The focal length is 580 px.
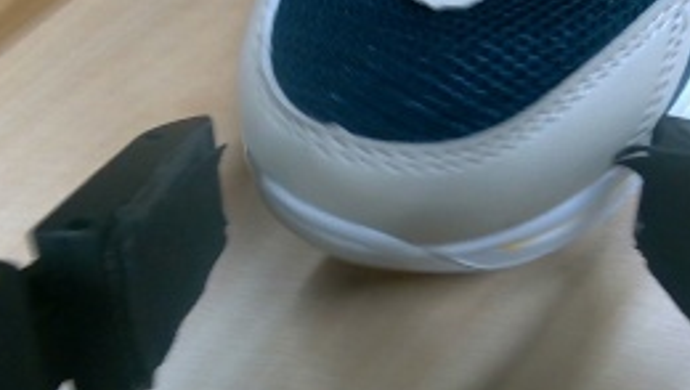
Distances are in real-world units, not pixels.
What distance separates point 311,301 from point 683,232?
0.07m

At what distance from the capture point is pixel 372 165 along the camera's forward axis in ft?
0.30

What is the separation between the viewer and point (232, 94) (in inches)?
5.59

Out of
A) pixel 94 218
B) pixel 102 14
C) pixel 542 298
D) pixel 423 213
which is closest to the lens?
pixel 94 218

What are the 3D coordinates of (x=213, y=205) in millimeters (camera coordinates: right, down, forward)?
(-21, 2, 96)

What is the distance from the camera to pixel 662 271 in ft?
0.29

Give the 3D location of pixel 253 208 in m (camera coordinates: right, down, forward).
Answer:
(-0.020, 0.003, 0.132)

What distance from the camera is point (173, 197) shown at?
82 mm

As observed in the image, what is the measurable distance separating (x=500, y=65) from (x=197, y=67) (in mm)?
86

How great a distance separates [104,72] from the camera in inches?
5.93

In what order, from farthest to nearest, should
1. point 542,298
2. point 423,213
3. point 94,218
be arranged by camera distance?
1. point 542,298
2. point 423,213
3. point 94,218

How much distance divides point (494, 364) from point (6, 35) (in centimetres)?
14.8

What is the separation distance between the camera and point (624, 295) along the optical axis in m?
0.11

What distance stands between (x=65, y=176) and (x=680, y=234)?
0.13 metres

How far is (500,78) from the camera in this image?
0.09m

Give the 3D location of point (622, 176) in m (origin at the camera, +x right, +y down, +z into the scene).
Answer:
(0.046, -0.003, 0.092)

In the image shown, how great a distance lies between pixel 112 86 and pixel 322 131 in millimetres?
80

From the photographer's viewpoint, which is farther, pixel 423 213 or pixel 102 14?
pixel 102 14

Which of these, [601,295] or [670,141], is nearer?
[670,141]

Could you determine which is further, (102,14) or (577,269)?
(102,14)

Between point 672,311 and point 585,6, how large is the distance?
64 mm

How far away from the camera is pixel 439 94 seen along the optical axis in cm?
8.9

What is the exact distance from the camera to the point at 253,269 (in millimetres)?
128
